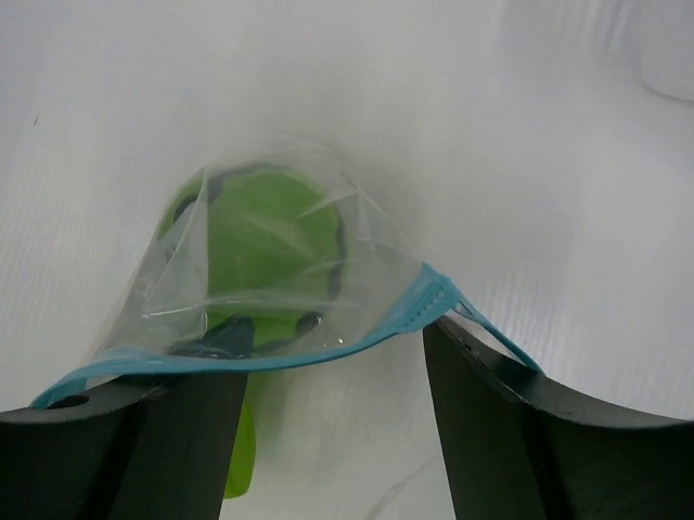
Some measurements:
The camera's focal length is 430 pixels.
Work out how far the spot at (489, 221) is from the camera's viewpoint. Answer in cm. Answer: about 22 cm
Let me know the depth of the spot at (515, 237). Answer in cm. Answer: about 22 cm
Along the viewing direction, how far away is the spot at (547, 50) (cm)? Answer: about 22 cm
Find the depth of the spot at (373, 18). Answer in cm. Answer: about 23 cm
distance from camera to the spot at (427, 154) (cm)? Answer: about 23 cm
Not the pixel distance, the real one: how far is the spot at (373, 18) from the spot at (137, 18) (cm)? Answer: about 14 cm
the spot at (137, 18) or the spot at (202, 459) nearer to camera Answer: the spot at (202, 459)
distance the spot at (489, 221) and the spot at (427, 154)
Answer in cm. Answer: about 5 cm
